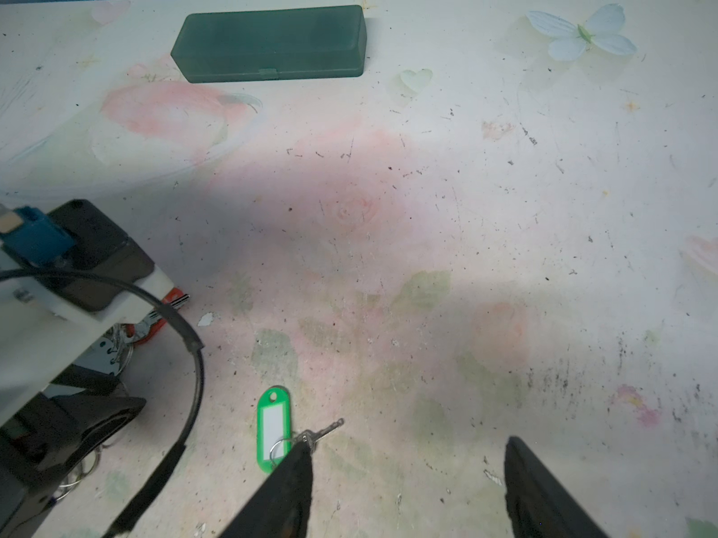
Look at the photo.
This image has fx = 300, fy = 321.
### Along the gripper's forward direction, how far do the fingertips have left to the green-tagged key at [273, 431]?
approx. 7.7 centimeters

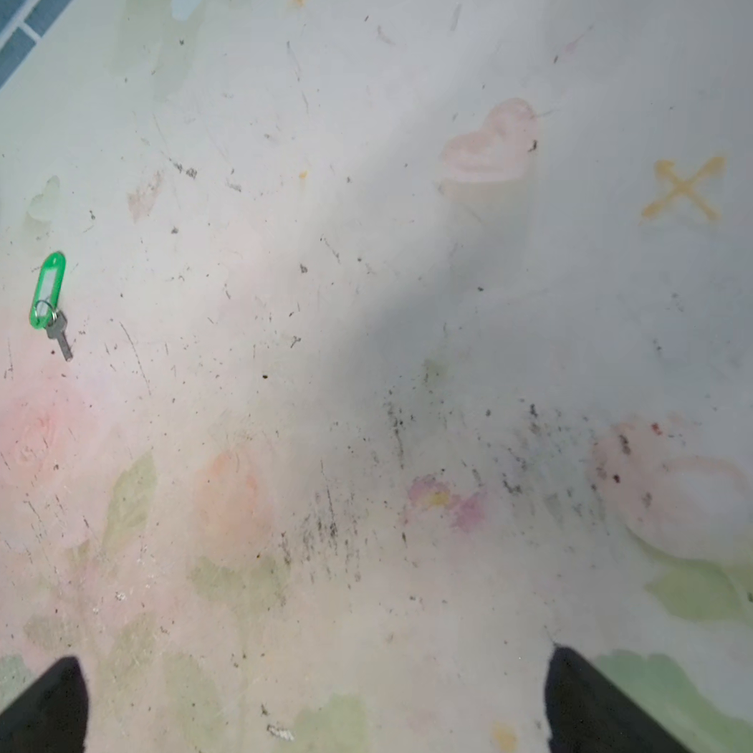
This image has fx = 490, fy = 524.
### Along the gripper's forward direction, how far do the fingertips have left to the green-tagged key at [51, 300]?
approx. 24.3 centimeters

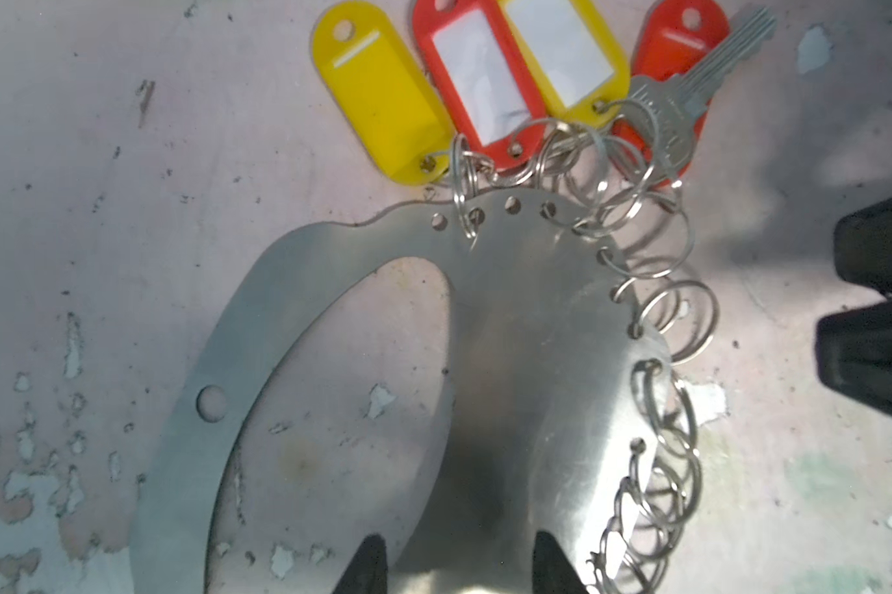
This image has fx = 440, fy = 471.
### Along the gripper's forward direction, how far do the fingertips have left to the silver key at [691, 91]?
approx. 6.4 centimeters

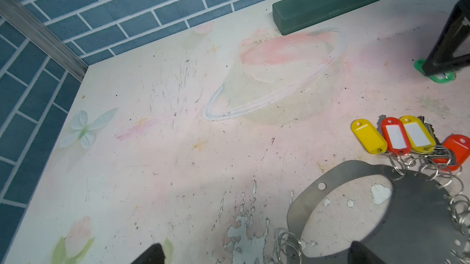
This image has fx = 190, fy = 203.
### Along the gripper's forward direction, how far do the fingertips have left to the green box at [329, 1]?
approx. 35.0 centimeters

